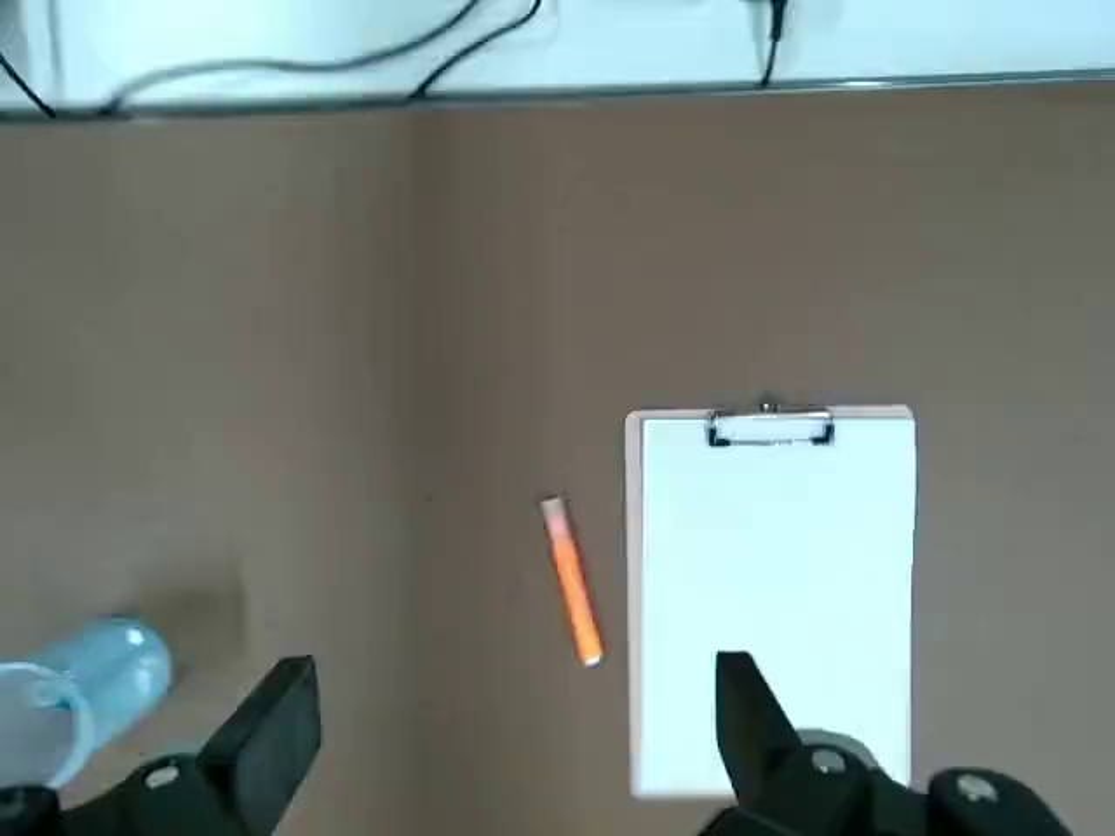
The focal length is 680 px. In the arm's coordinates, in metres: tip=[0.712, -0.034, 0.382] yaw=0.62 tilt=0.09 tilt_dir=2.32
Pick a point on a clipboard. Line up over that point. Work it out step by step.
Clipboard: pixel (772, 512)
Where the gripper would land: (556, 479)
Offset right in the picture ≈ 0.168 m
Offset up in the picture ≈ -0.028 m
Picture right, in the arm's axes = (cos(yaw), sin(yaw)) = (cos(0.62), sin(0.62)) = (0.814, 0.581)
Picture up, in the arm's axes = (-sin(yaw), cos(yaw)) = (-0.581, 0.814)
Move = offset right × picture right + offset up × picture up = 0.168 × (0.814, 0.581) + (-0.028) × (-0.581, 0.814) = (0.153, 0.075) m
Target = tip + move = (0.712, -0.034) + (0.153, 0.075) = (0.865, 0.041) m
Distance to move = √(0.153² + 0.075²) = 0.170 m
Already lined up (within 0.02 m)? 0.170 ≥ 0.02, so no
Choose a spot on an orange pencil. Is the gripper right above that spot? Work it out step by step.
Orange pencil: pixel (563, 547)
Where the gripper would land: (556, 479)
Offset right in the picture ≈ 0.005 m
Offset up in the picture ≈ -0.053 m
Picture right, in the arm's axes = (cos(yaw), sin(yaw)) = (cos(0.62), sin(0.62)) = (0.814, 0.581)
Picture up, in the arm's axes = (-sin(yaw), cos(yaw)) = (-0.581, 0.814)
Move = offset right × picture right + offset up × picture up = 0.005 × (0.814, 0.581) + (-0.053) × (-0.581, 0.814) = (0.035, -0.040) m
Target = tip + move = (0.712, -0.034) + (0.035, -0.040) = (0.747, -0.074) m
Distance to move = √(0.035² + (-0.040)²) = 0.053 m
Lined up (within 0.02 m)? 0.053 ≥ 0.02, so no
